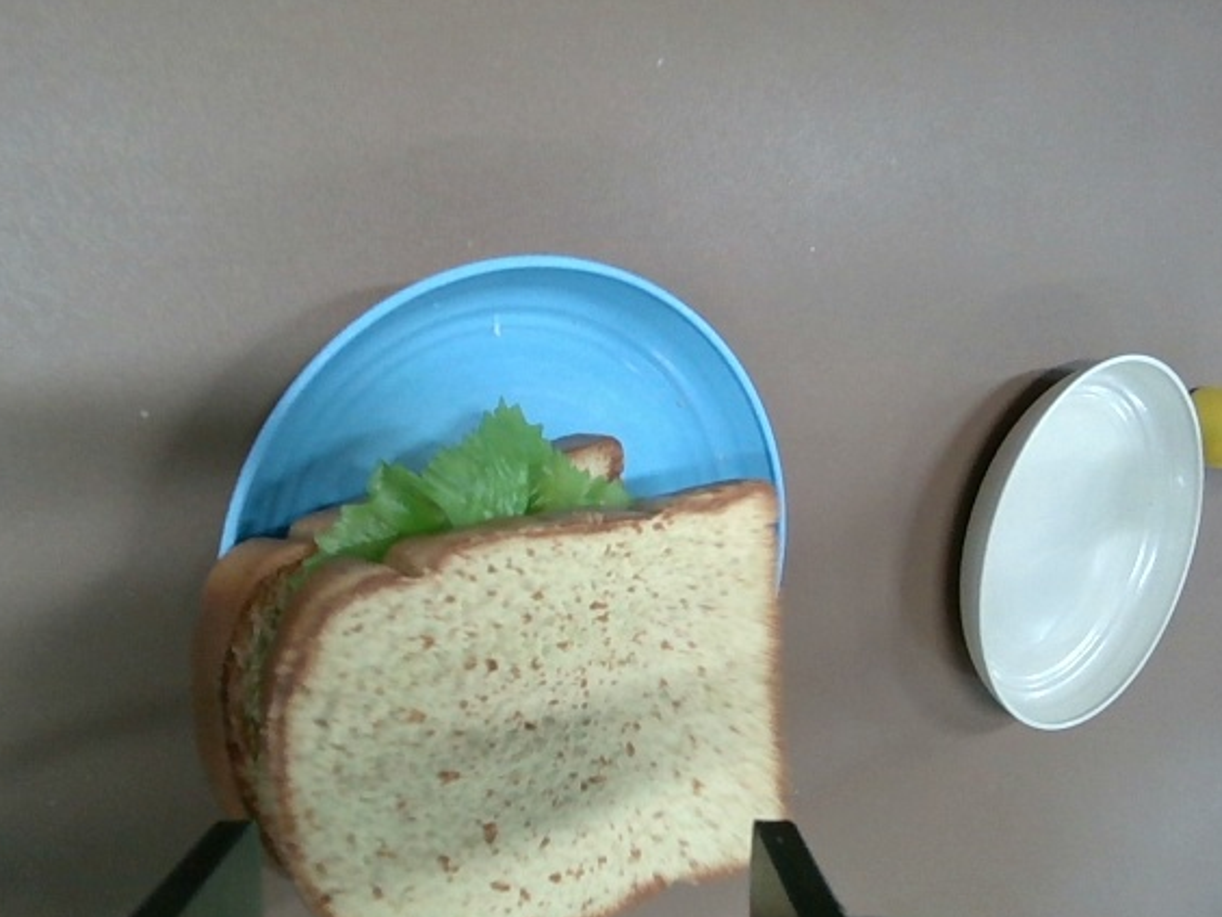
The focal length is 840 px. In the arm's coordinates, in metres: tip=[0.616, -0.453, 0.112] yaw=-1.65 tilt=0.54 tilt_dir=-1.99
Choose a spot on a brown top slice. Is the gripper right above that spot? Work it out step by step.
Brown top slice: at (536, 751)
Going straight down, the gripper lands at: (437, 752)
Offset right in the image ~ 0.026 m
Offset up in the image ~ -0.008 m
Image right, in the arm's axes = (cos(yaw), sin(yaw)) = (cos(-1.65), sin(-1.65)) = (-0.079, -0.997)
Image up, in the arm's axes = (-sin(yaw), cos(yaw)) = (0.997, -0.079)
Move = offset right * image right + offset up * image up = 0.026 * (-0.079, -0.997) + (-0.008) * (0.997, -0.079) = (-0.010, -0.025) m
New position = tip + move = (0.616, -0.453) + (-0.010, -0.025) = (0.606, -0.478) m
Length of the move = sqrt((-0.010)**2 + (-0.025)**2) = 0.027 m
Lined up (within 0.02 m)? 0.027 >= 0.02, so no
